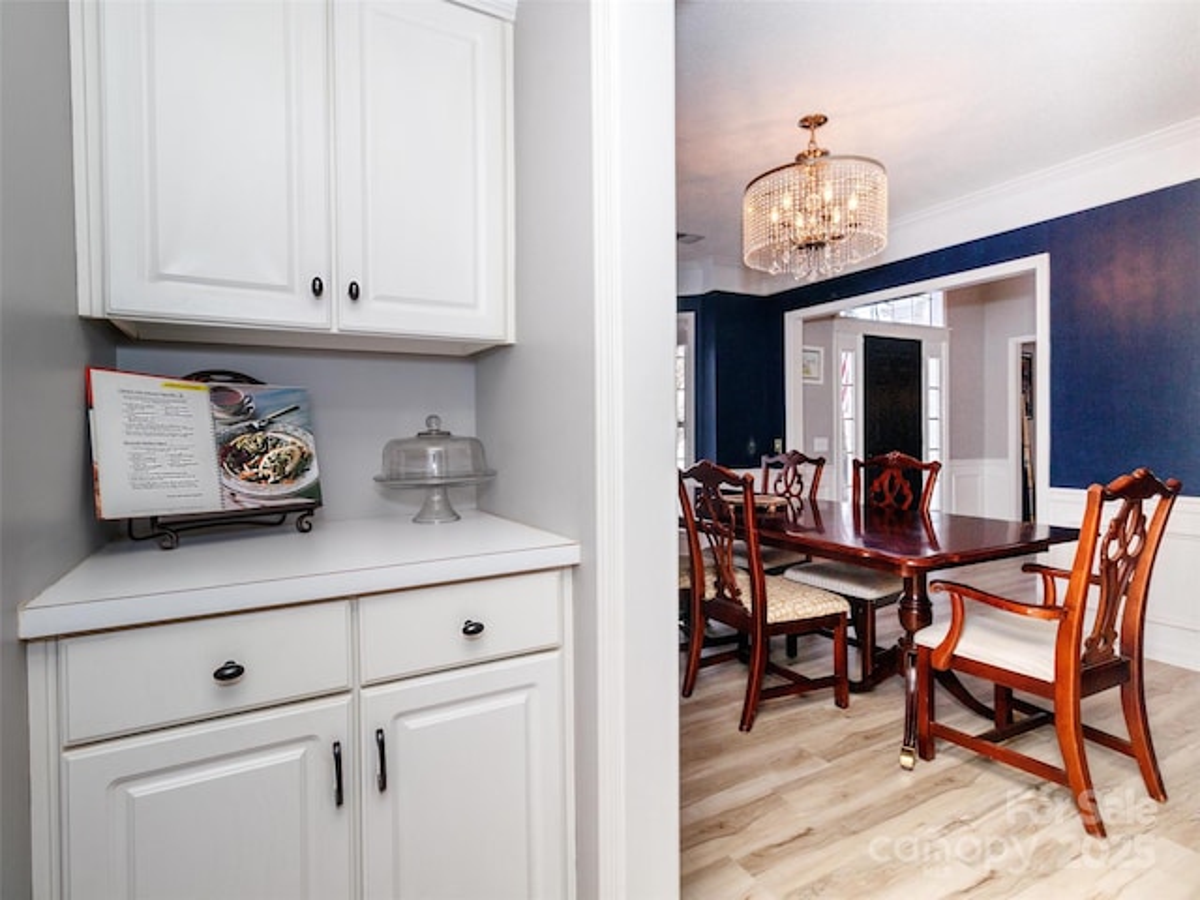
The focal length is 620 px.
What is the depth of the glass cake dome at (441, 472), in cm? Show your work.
Endpoints: (386, 442), (459, 519)
Real span ≈ 27.7 cm
Span in the image = √((459 - 386)² + (519 - 442)²) = 106 px
Distance = focal length · real span / span in the image = 620 · 27.7 / 106 = 162.0 cm
